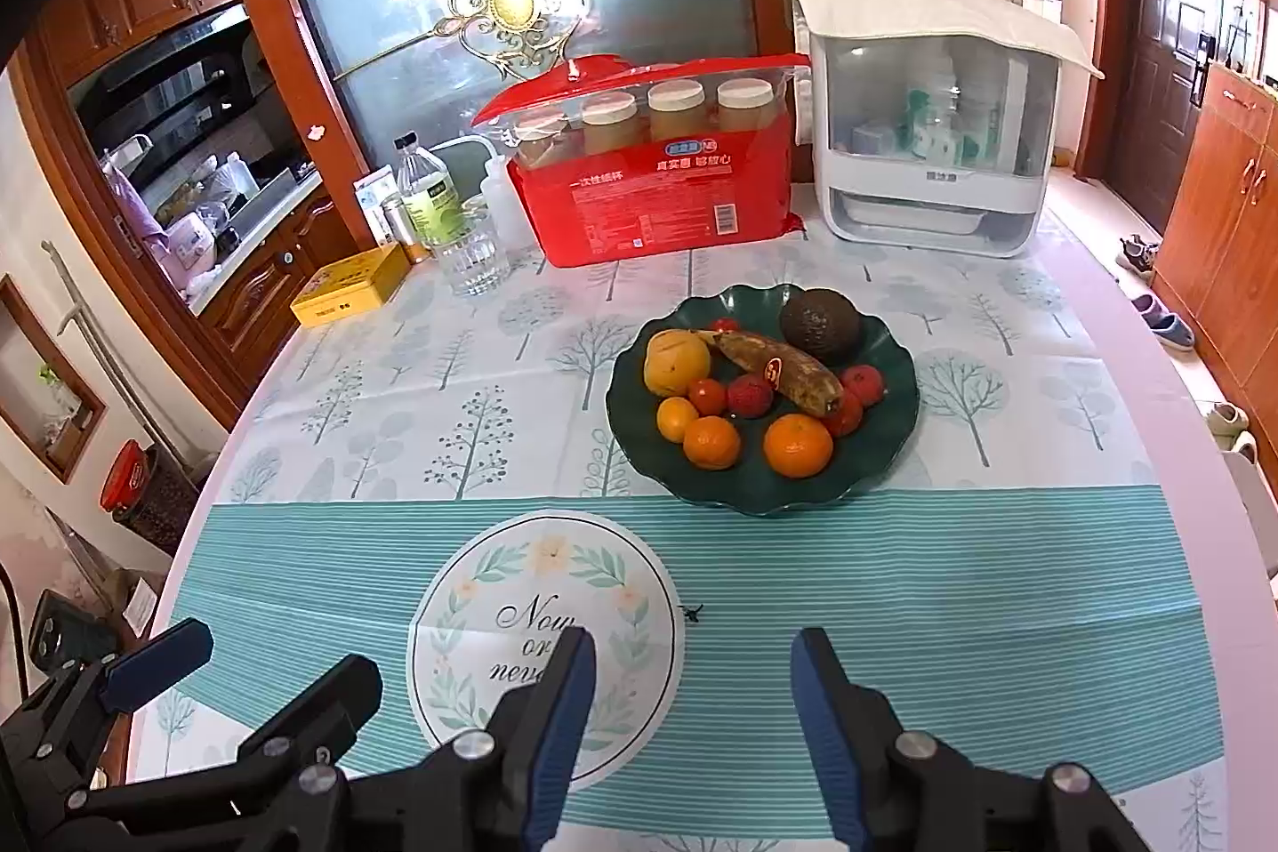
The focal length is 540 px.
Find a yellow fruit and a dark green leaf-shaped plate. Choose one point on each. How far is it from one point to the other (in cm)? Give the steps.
Yellow fruit: pixel (678, 358), depth ≈ 40.2 cm
Dark green leaf-shaped plate: pixel (746, 486), depth ≈ 37.7 cm
Gap in the image plane ≈ 10.9 cm
Depth gap = 40.2 - 37.7 = 2.5 cm
Straight-line distance = √(gap in the image plane² + depth gap²) = √(10.9² + 2.5²) = 11.2 cm
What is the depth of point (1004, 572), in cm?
32.3
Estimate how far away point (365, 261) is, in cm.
63.5
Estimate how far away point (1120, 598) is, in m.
0.294
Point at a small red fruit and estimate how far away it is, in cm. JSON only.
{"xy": [846, 419], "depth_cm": 37.7}
